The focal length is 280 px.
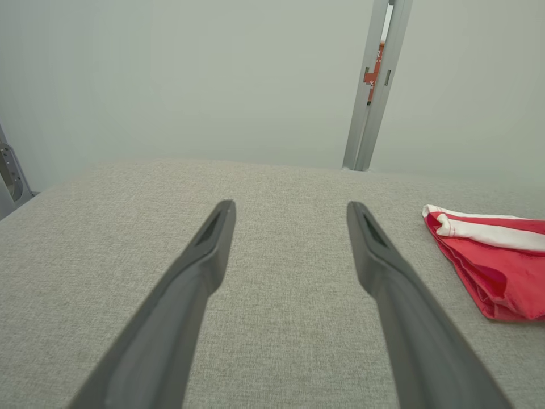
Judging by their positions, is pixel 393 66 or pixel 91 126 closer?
pixel 393 66

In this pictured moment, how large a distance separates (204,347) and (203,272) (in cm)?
15.1

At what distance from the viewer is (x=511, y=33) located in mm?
567

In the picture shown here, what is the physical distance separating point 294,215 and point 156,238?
0.15 metres

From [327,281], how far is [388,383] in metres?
0.09

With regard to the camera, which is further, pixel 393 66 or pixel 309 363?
pixel 393 66

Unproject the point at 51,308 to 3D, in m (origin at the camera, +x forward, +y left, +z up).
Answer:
(0.220, 0.175, -0.083)

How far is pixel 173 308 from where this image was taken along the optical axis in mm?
66

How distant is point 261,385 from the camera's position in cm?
18.3

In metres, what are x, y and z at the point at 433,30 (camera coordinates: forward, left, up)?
(0.578, -0.357, 0.387)

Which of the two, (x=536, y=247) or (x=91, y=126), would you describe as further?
(x=91, y=126)

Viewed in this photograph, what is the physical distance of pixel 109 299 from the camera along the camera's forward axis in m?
0.23

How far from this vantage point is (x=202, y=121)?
72.6cm

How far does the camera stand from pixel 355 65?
630 millimetres

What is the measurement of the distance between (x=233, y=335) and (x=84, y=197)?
11.09 inches

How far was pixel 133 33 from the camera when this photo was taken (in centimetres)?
62.1

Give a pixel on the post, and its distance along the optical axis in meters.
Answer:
[365, 130], 0.717 meters

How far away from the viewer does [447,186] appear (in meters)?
0.43
